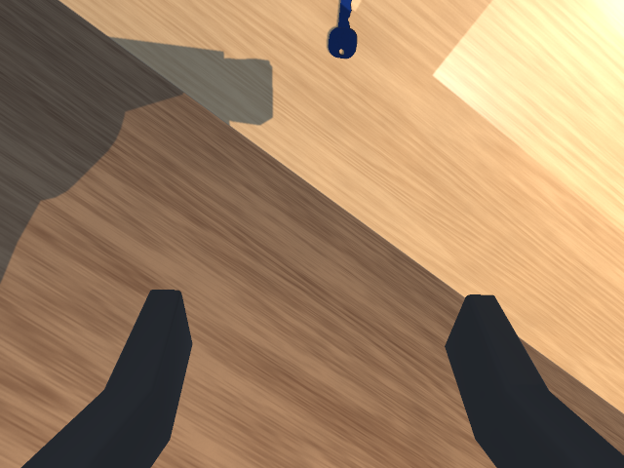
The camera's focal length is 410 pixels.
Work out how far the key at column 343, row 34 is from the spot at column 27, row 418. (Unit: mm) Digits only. 284
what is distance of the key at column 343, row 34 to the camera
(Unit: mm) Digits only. 267
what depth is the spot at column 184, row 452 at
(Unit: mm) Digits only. 242
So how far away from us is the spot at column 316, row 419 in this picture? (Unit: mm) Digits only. 301
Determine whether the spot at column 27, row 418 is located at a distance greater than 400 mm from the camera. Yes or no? no
